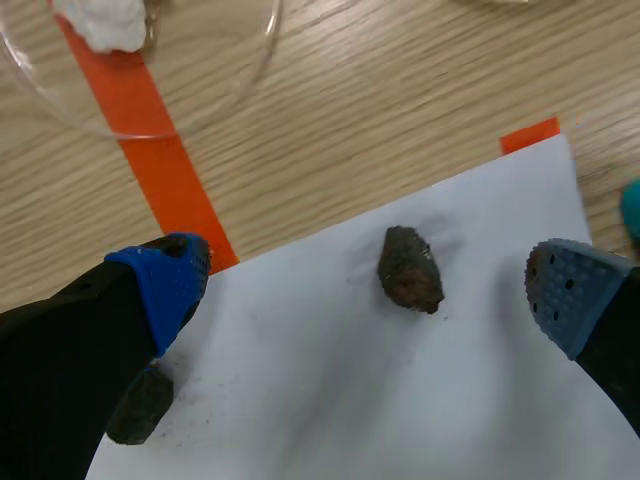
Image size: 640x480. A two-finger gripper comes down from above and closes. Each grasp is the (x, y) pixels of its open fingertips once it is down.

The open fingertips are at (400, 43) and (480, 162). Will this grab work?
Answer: No

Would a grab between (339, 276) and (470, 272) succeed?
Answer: Yes

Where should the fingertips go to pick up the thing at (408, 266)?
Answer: [[345, 261], [466, 268]]

